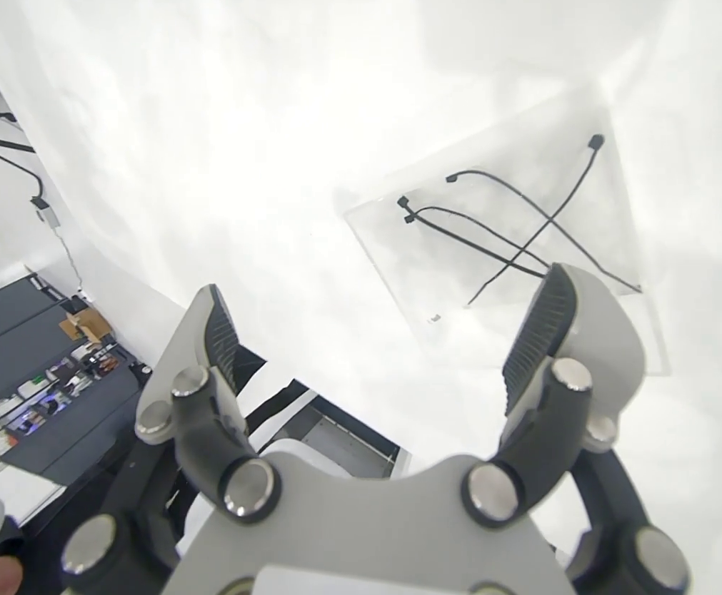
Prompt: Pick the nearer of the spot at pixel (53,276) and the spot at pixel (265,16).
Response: The spot at pixel (265,16)

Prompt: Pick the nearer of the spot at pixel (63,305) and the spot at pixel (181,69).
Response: The spot at pixel (181,69)

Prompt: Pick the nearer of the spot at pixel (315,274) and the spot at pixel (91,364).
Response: The spot at pixel (315,274)

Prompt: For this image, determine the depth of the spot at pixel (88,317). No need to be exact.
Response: 3.8 m

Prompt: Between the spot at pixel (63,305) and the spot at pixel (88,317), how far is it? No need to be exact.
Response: 0.4 m

